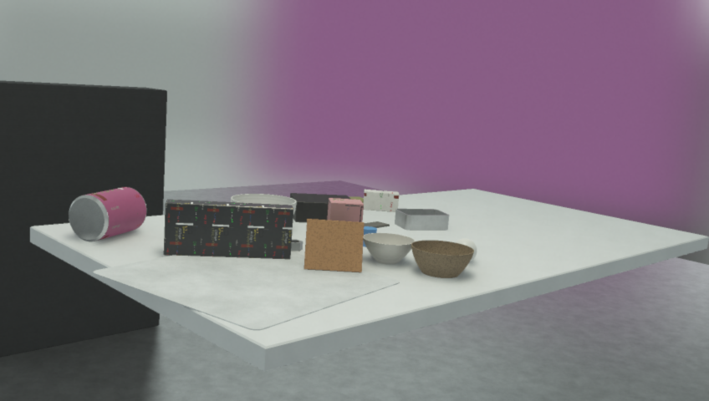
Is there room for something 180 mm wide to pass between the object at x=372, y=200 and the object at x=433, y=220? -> No.
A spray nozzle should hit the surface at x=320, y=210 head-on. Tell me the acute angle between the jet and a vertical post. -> 90 degrees.
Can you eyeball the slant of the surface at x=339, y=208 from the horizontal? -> 90 degrees.
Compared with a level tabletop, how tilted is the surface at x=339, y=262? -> 70 degrees.
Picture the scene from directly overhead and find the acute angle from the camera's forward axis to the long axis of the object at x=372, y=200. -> 90 degrees.
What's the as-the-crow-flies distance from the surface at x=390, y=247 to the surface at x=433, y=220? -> 334 mm.
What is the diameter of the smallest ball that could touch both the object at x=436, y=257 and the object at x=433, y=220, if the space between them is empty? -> 260 mm.
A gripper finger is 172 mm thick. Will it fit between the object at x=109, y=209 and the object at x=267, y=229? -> No.
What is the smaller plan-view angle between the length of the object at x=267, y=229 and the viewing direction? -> 80 degrees.
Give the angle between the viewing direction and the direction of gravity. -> 80 degrees.
